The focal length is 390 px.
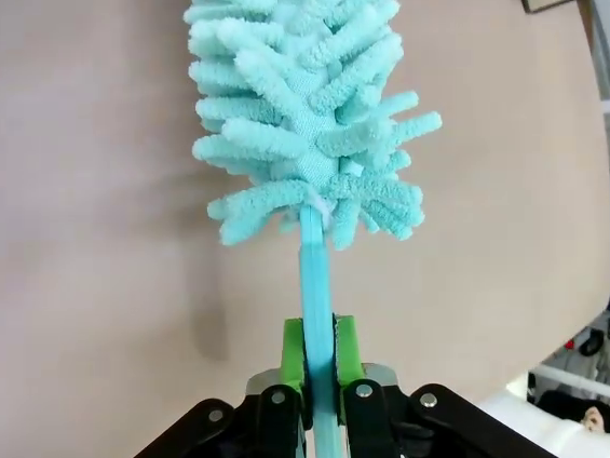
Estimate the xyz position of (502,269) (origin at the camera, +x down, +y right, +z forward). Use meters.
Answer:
(0.036, 0.184, 0.332)

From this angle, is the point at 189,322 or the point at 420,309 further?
the point at 420,309

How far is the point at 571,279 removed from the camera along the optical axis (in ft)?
1.305

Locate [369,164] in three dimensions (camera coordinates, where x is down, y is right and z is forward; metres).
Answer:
(-0.021, 0.021, 0.124)

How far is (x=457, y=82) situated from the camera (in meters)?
0.295

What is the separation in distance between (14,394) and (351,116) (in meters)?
0.233

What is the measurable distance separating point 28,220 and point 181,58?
0.408 ft

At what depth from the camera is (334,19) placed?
116mm

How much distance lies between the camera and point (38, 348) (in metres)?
0.178

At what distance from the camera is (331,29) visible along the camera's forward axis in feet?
0.385

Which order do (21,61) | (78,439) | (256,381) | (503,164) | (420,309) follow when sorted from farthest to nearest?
(503,164), (420,309), (78,439), (21,61), (256,381)

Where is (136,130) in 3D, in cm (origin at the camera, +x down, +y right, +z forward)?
(-5.5, -9.3, 19.8)

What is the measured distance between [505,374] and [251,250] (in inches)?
11.88

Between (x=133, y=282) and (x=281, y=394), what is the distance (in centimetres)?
13.3

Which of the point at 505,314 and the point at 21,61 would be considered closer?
the point at 21,61

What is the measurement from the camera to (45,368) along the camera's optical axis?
18.0 cm

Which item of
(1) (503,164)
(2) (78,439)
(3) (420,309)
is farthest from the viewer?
(1) (503,164)

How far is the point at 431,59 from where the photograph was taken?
11.12 inches

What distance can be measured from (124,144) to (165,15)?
81mm

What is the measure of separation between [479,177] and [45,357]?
13.57 inches

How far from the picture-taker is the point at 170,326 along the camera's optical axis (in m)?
0.212

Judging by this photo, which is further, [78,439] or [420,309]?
[420,309]

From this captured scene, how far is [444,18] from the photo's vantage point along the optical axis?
28.7 centimetres
